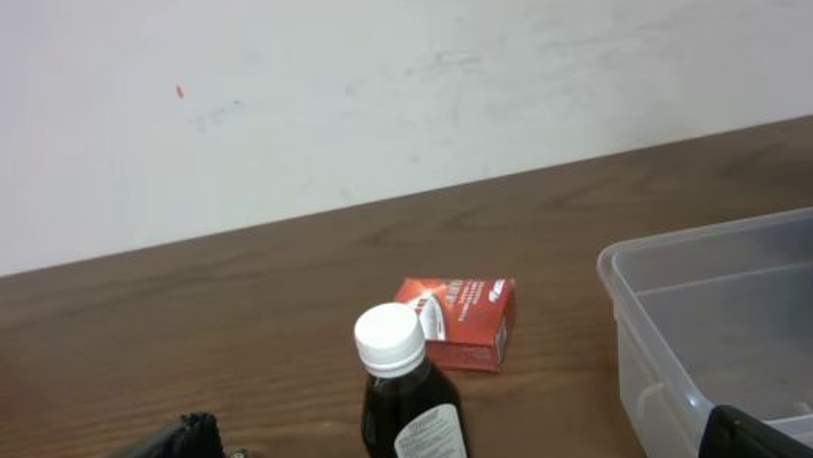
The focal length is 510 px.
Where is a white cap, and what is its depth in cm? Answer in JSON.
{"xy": [388, 327], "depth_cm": 22.1}
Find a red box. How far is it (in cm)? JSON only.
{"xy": [464, 307], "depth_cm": 35.0}
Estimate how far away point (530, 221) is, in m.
0.510
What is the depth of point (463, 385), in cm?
33.5
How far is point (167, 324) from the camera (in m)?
0.458
